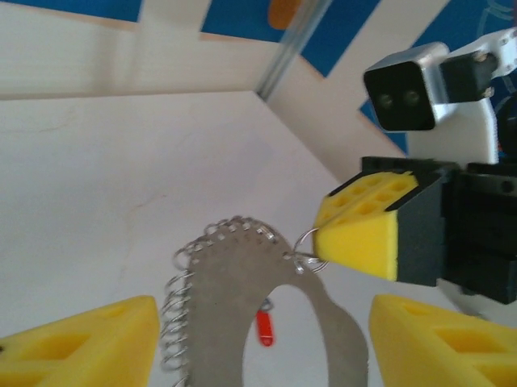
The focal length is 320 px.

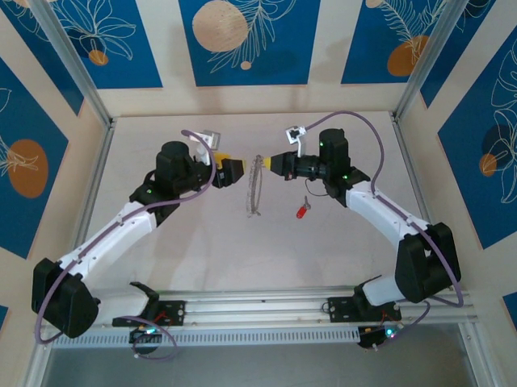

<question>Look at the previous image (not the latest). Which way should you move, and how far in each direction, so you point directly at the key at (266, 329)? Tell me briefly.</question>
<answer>The offset is 0.6cm to the right and 25.7cm down.</answer>
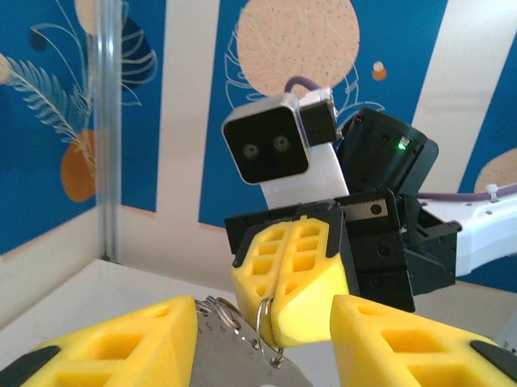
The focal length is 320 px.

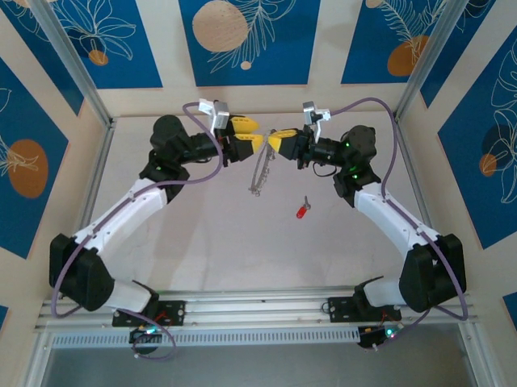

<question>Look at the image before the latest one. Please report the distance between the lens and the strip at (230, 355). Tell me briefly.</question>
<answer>Roughly 13.2cm from the viewpoint.</answer>
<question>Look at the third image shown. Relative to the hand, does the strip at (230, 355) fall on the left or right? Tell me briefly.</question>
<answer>I'm going with left.</answer>
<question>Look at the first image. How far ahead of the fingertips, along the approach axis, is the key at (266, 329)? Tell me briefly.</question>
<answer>Approx. 21.7cm.</answer>
